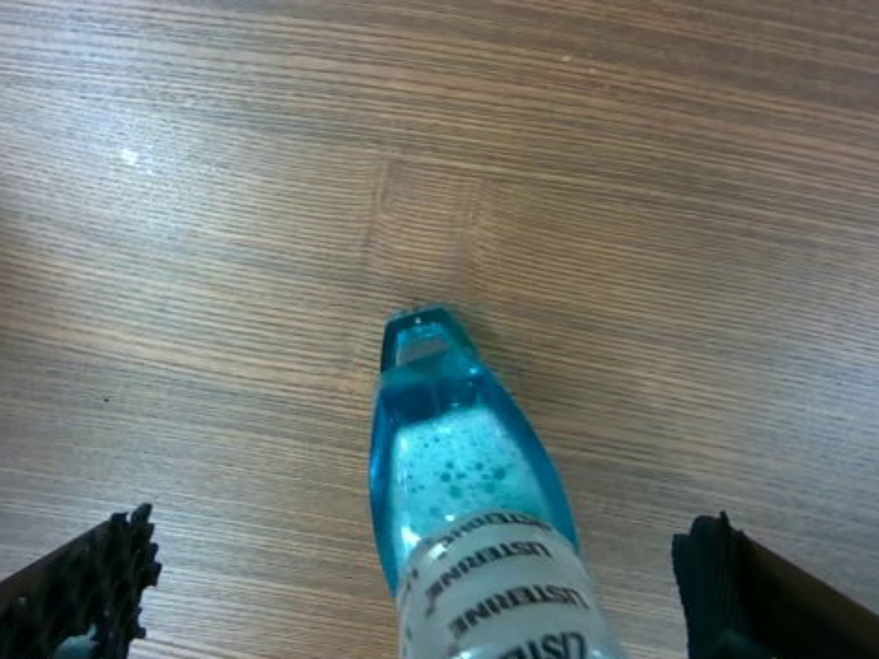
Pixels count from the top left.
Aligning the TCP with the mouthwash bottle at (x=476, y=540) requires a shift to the right.
